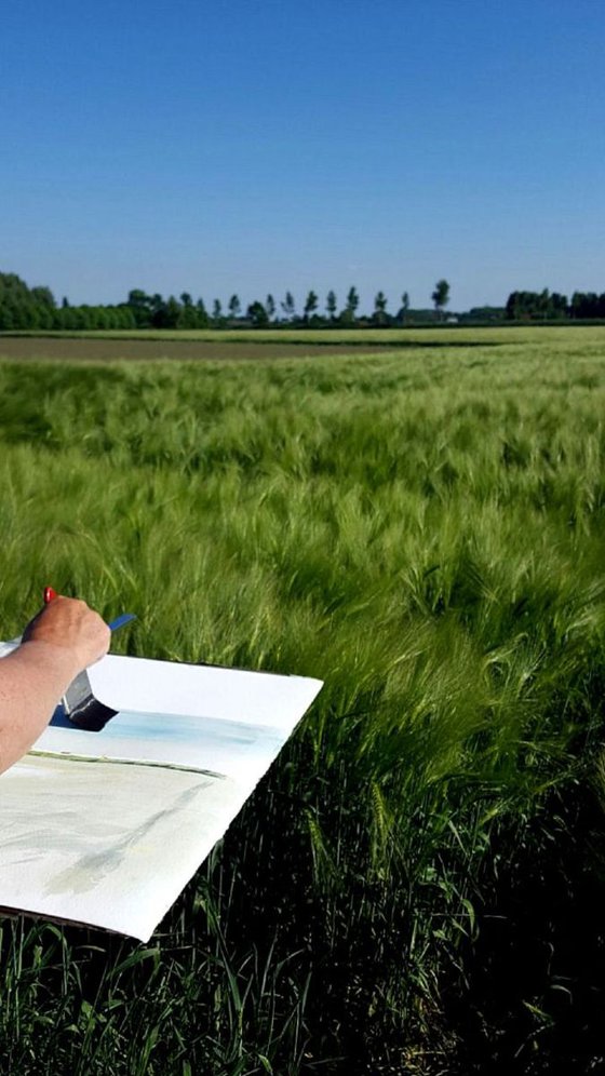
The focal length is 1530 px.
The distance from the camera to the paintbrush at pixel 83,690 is 1.74m.
